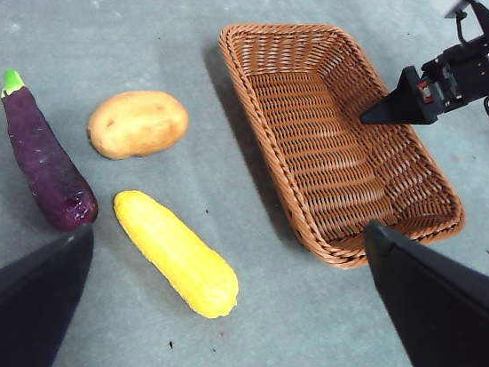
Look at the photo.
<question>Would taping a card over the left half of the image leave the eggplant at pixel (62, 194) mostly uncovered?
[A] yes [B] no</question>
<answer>B</answer>
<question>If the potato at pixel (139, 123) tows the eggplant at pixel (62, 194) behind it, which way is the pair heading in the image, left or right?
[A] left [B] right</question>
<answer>B</answer>
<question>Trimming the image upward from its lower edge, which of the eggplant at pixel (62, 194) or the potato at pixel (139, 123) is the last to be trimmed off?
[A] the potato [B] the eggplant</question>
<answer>A</answer>
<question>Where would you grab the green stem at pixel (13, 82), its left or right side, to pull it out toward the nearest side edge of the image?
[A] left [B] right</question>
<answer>A</answer>
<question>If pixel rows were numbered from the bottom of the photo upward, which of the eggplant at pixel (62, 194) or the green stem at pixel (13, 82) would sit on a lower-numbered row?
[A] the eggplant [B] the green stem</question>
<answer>A</answer>
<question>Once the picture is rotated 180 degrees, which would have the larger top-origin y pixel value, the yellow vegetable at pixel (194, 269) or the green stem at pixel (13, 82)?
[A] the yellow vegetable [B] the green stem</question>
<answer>B</answer>
